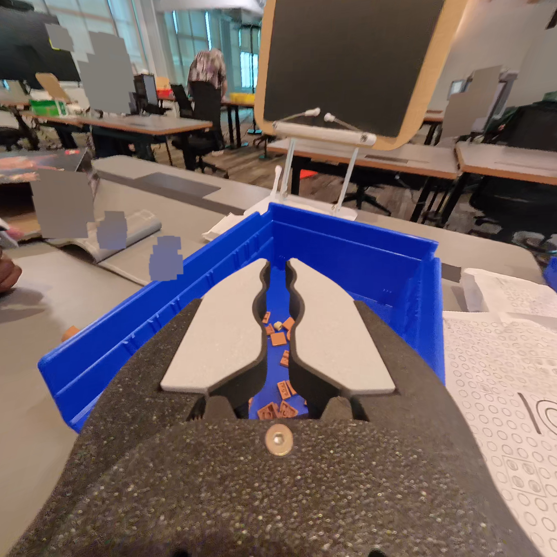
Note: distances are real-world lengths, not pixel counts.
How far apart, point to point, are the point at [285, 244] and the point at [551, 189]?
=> The straight-line distance between the point at [285, 244] and the point at [551, 189] is 1708 mm.
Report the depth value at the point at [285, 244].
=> The point at [285, 244] sits 347 mm from the camera.
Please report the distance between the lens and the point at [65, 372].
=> The depth at the point at [65, 372] is 148 mm.
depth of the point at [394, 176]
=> Measured from the camera, the point at [394, 176] is 1482 mm away.
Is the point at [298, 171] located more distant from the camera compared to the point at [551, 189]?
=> yes
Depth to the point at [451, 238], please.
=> The distance between the lens and the point at [451, 238] is 471 mm.
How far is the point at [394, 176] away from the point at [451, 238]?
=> The straight-line distance between the point at [394, 176] and the point at [451, 238] is 1221 mm.
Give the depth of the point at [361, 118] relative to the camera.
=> The point at [361, 118] lies at roughly 412 mm from the camera.
